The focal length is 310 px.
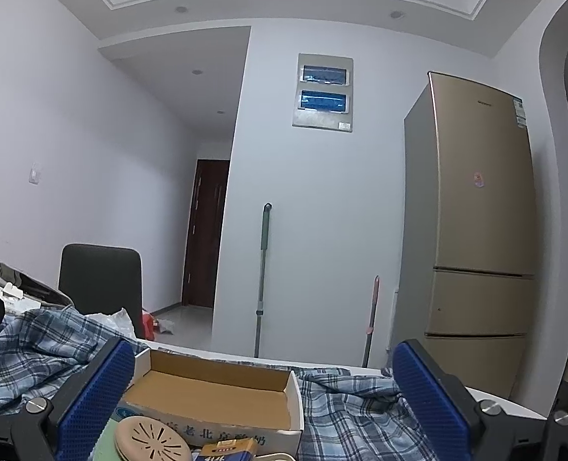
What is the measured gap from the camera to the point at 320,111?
160.1 cm

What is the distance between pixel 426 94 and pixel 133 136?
2.54 meters

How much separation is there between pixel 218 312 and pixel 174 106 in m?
2.61

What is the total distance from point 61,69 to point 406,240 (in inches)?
94.37

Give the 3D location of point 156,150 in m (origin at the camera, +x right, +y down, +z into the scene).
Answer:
(-1.399, -0.911, 3.150)

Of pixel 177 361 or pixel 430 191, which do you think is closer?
pixel 177 361

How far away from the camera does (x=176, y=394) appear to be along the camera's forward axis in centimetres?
37.3

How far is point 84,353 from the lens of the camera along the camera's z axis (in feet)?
1.22

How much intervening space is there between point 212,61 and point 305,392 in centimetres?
246.9

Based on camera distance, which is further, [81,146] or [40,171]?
[81,146]

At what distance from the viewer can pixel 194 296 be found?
4205 millimetres

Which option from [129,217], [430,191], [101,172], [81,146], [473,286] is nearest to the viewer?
[473,286]

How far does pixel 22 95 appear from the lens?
120.1 cm

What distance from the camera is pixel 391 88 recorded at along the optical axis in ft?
5.20

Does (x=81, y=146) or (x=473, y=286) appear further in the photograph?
(x=81, y=146)

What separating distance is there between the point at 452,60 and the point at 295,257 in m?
1.66

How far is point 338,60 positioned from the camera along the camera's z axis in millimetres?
1617

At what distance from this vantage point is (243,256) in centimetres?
156.2

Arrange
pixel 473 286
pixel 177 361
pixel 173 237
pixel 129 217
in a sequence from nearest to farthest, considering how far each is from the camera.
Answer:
1. pixel 177 361
2. pixel 473 286
3. pixel 129 217
4. pixel 173 237

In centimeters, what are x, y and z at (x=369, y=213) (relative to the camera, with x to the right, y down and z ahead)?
(43.9, -9.1, 153.8)

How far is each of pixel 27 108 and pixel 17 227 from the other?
740 millimetres

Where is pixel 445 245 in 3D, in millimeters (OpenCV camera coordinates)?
(597, 47, 1022)

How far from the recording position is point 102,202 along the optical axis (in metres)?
2.27
